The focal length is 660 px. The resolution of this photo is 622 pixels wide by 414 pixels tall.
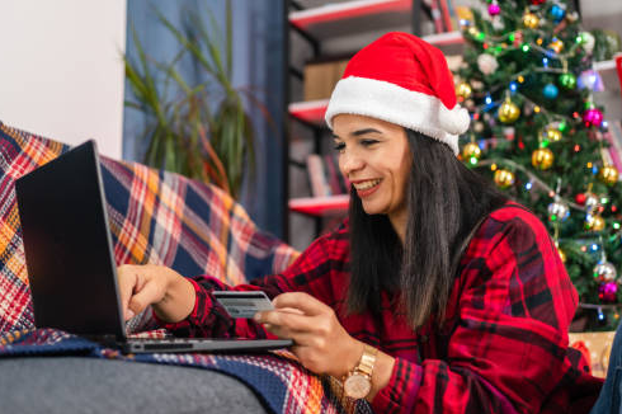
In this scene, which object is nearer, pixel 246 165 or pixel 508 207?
pixel 508 207

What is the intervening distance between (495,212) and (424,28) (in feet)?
8.15

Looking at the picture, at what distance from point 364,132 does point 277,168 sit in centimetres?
236

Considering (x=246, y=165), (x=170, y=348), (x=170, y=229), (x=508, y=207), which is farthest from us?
(x=246, y=165)

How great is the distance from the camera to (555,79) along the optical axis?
2447 mm

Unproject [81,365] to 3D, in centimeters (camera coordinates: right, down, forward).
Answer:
(-22, 15, 64)

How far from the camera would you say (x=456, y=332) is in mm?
891

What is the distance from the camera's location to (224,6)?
10.4ft

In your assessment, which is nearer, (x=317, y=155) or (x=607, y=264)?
(x=607, y=264)

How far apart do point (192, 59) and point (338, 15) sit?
32.3 inches

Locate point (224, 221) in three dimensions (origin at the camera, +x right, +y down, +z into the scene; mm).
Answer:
(-239, 40, 1797)

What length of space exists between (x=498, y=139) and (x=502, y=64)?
29cm

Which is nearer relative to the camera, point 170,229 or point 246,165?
point 170,229

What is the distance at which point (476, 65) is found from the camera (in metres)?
2.51

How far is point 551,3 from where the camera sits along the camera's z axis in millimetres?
2468

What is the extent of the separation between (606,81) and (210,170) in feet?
5.72

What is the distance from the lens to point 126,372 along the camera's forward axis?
0.64 meters

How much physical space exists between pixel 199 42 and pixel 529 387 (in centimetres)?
246

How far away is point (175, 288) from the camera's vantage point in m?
1.04

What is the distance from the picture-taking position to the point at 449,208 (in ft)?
3.51

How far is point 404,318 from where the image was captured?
107cm

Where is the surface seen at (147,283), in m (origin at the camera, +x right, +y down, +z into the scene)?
(-0.24, 0.11, 0.97)

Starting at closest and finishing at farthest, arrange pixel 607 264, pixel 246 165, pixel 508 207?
pixel 508 207
pixel 607 264
pixel 246 165
